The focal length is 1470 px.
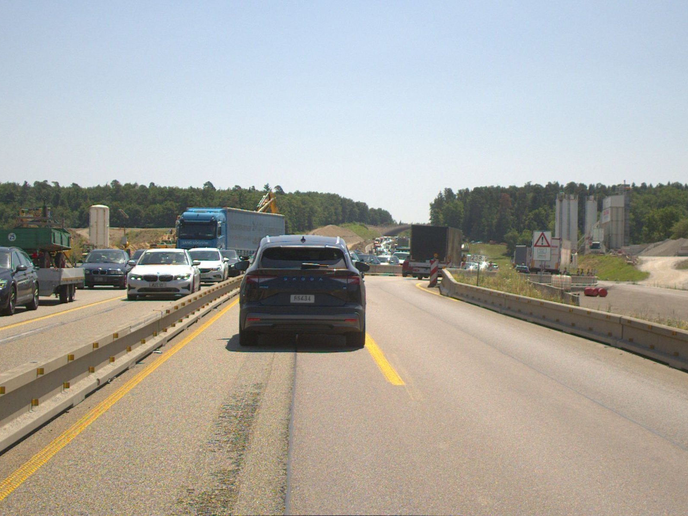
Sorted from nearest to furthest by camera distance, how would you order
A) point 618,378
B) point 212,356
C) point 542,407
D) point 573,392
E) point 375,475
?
point 375,475, point 542,407, point 573,392, point 618,378, point 212,356

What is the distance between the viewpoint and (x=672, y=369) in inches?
770

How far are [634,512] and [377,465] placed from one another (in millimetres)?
2082

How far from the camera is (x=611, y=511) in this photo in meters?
8.67

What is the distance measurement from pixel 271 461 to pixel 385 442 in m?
1.44

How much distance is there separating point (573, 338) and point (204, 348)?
7661 mm

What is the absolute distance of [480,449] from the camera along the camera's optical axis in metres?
11.1

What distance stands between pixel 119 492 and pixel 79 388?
462 cm

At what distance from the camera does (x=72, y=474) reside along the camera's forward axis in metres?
9.59

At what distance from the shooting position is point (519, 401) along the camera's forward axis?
1456 cm

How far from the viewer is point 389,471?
9.92 m

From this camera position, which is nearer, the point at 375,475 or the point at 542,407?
the point at 375,475

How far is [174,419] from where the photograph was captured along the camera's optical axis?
12.6 metres

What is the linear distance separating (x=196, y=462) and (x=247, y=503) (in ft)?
4.95

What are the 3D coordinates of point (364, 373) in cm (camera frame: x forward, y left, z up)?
(1718, -24, -134)

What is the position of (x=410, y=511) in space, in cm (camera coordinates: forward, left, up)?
(845, -38, -144)

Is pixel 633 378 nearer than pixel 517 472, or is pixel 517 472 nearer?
pixel 517 472

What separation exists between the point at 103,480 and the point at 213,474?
704mm

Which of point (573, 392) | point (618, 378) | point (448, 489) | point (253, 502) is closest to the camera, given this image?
point (253, 502)

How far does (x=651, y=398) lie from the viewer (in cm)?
1536

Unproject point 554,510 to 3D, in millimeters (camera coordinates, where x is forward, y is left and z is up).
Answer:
(8505, -1214, -1443)

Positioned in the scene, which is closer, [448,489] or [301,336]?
[448,489]

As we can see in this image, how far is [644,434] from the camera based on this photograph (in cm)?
1213
